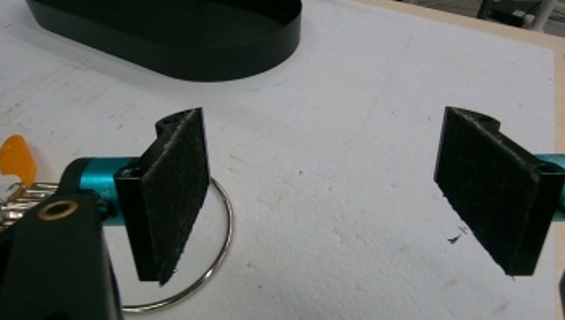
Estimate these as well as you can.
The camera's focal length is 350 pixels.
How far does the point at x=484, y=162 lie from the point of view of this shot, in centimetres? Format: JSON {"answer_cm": 8.8}
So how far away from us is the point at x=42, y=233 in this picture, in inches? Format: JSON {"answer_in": 2.6}
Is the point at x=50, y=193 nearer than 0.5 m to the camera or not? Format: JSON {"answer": true}
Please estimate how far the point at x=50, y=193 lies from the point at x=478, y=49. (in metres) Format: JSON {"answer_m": 0.355}
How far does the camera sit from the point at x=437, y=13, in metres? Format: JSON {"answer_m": 0.395}
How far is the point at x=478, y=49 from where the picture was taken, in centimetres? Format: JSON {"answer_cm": 31.8}
